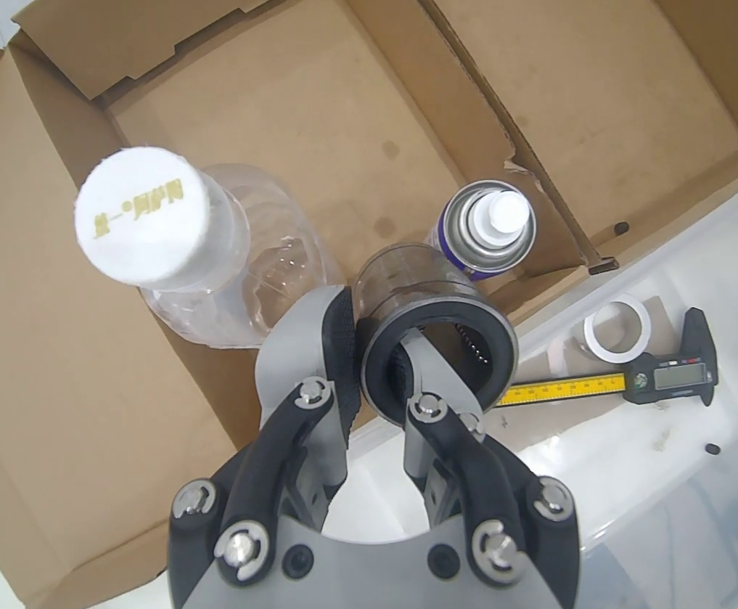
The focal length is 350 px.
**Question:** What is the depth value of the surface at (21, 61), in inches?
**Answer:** About 8.0 in.

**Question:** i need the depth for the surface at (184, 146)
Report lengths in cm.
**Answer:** Roughly 26.0 cm.

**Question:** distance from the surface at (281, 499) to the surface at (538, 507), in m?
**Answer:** About 0.054 m apart.

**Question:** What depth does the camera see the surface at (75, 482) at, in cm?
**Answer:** 22.1 cm, roughly.

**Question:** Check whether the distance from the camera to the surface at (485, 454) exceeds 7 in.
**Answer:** no

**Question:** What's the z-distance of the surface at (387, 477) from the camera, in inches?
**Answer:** Approximately 9.7 in.

